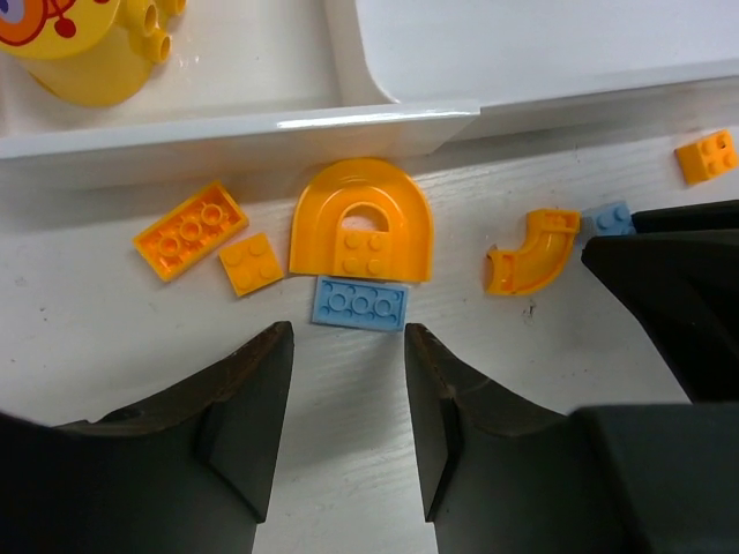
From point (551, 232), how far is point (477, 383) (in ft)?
0.308

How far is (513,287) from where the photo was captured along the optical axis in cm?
16.3

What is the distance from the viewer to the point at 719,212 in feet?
0.449

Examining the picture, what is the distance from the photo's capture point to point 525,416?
7.3cm

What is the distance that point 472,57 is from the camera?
161 millimetres

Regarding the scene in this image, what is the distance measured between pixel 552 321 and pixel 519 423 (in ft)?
0.378

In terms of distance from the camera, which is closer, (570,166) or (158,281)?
(158,281)

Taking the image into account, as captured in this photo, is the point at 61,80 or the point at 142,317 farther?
the point at 142,317

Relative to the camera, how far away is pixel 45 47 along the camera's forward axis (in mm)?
108

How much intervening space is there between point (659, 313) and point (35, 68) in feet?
0.632

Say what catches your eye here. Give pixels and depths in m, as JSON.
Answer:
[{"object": "orange arch lego", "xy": [361, 222], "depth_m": 0.154}, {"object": "light blue plate lego", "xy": [358, 304], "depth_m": 0.157}]

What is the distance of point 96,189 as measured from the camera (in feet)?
0.462

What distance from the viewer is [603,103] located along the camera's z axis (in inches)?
5.73

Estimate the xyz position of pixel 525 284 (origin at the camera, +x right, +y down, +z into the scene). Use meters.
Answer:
(0.056, 0.000, 0.165)

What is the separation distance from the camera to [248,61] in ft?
0.483

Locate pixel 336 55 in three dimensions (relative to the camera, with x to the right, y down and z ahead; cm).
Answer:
(-1.2, -7.6, 15.0)

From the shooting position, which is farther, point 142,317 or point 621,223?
point 621,223

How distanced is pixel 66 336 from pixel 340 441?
9.5 centimetres
